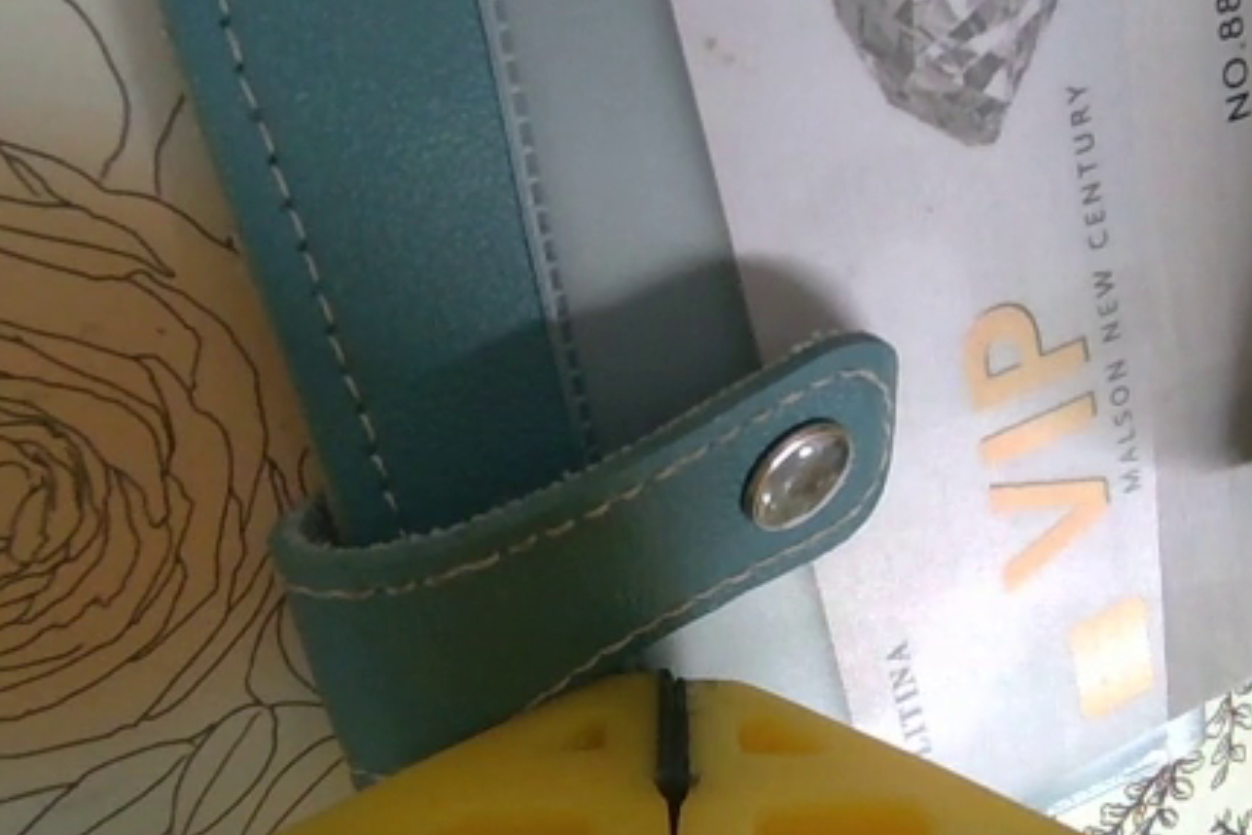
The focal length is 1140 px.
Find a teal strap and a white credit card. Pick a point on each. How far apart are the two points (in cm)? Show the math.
Teal strap: pixel (459, 626), depth ~ 7.7 cm
White credit card: pixel (984, 68), depth ~ 9.2 cm
Gap across the image ~ 5.7 cm
Depth gap = 9.2 - 7.7 = 1.5 cm
Total distance = sqrt(gap across the image**2 + depth gap**2) = sqrt(5.7**2 + 1.5**2) = 5.9 cm
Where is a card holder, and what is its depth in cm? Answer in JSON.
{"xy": [427, 48], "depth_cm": 7.4}
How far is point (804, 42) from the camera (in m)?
0.085
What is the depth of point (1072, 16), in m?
0.094
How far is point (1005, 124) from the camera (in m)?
0.094
